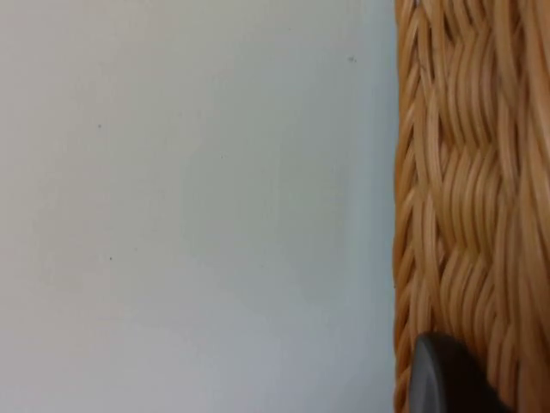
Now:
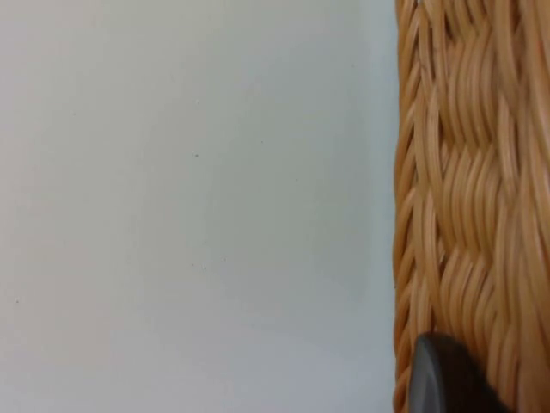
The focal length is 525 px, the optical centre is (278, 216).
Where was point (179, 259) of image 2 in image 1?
[76, 248]
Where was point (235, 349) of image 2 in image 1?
[145, 350]
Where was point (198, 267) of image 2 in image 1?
[100, 257]
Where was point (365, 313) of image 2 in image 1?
[296, 306]
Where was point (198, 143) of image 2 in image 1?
[103, 111]
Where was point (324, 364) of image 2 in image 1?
[248, 362]
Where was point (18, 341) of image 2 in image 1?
out of view
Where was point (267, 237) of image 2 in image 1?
[186, 222]
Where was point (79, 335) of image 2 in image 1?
out of view
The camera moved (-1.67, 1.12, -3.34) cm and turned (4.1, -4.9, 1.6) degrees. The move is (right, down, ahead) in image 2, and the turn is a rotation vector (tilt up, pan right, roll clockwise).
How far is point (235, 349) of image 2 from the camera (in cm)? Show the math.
Same point in image 1: (145, 350)
Lens distortion: small
With the camera's turn undone = (145, 350) rotated by (-4.1, 4.9, -1.6) degrees = (194, 391)
Disparity in y = 391 - 349 = 42 px
Pixels from centre = 391 - 216 = 175 px
Depth = (focal length * move down - pixels from centre * move ahead) / disparity = (525 * 1.12 - 175 * (-3.34)) / 42 = (588 - (-584.5)) / 42 = 1172.5 / 42 = 27.9 cm
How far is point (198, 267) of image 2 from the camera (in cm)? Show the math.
Same point in image 1: (100, 257)
Lens distortion: small
With the camera's turn undone = (100, 257) rotated by (-4.1, 4.9, -1.6) degrees = (149, 298)
Disparity in x = 149 - 198 = -49 px
Pixels from centre = 149 - 278 = -129 px
Depth = (focal length * move right - pixels from centre * move ahead) / disparity = (525 * (-1.67) - (-129) * (-3.34)) / (-49) = (-876.75 - 430.86) / (-49) = -1307.61 / (-49) = 26.7 cm
